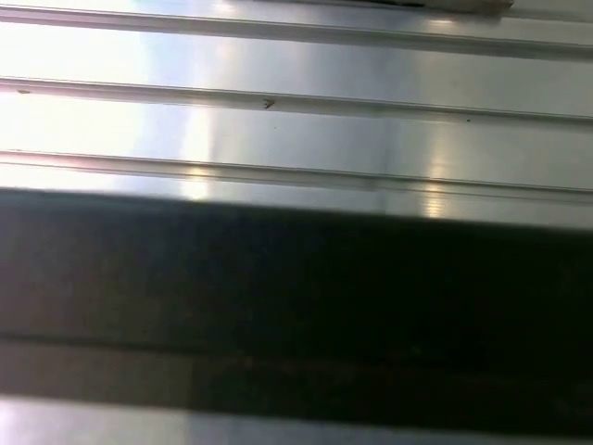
[INFO] the surface at x=251, y=138 camera distance: 20.1 cm
[INFO] the surface at x=550, y=24 camera distance: 20.3 cm
[INFO] the surface at x=263, y=57 camera distance: 20.2 cm
[INFO] the surface at x=85, y=181 camera distance: 20.1 cm
[INFO] the surface at x=524, y=144 camera distance: 20.1 cm
[INFO] the surface at x=443, y=100 camera distance: 20.2 cm
[INFO] the surface at x=81, y=120 depth: 19.9 cm
